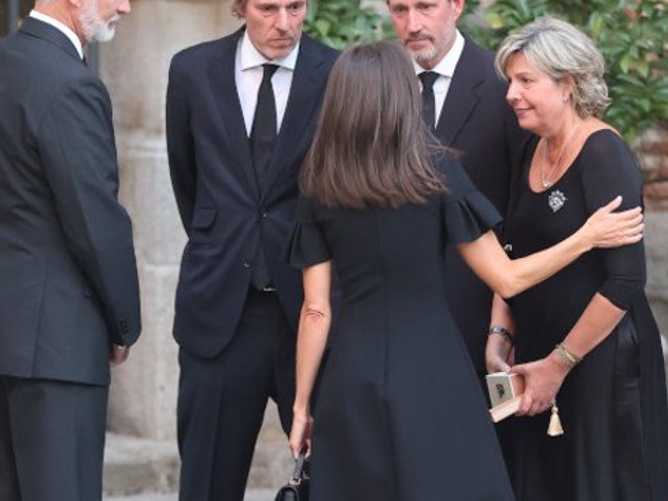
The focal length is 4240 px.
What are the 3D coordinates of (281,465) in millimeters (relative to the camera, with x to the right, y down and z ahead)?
(-196, 812, 15975)

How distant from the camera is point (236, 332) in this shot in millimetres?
11244

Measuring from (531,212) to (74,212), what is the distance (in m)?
1.29

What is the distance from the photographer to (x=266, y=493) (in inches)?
626

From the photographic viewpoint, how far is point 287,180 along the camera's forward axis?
11.2 m

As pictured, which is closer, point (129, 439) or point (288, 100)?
point (288, 100)

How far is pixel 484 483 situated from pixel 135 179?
599 centimetres

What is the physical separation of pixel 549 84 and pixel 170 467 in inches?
216

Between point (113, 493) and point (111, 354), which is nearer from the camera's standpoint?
point (111, 354)

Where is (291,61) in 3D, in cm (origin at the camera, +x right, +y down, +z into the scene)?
(-11, -51, 1135)

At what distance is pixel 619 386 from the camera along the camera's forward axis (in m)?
10.6

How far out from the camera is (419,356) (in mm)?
9939

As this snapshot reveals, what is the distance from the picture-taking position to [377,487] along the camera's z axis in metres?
9.93

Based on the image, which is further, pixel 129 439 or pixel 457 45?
pixel 129 439

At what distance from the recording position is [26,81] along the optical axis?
10.2 meters

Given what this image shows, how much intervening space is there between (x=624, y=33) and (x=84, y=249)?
15.8 feet

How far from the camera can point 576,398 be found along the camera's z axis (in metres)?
10.6

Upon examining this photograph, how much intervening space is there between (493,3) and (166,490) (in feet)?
7.48

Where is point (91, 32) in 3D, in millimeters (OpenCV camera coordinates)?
(-601, -540, 10490)

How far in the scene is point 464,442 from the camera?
9.95m

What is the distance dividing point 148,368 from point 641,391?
545cm
